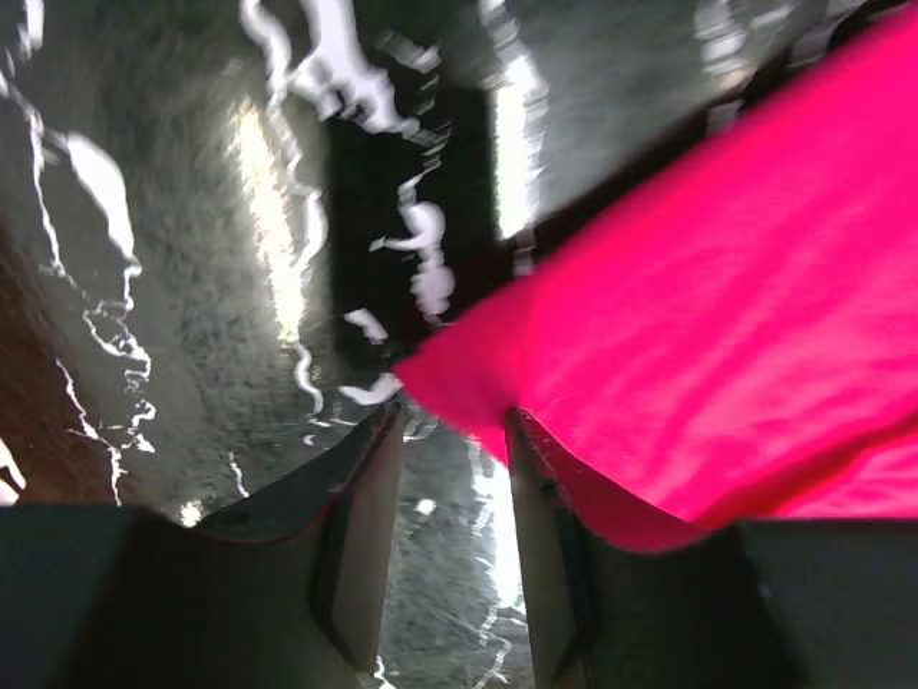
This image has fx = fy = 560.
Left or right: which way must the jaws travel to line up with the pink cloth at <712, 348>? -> Right
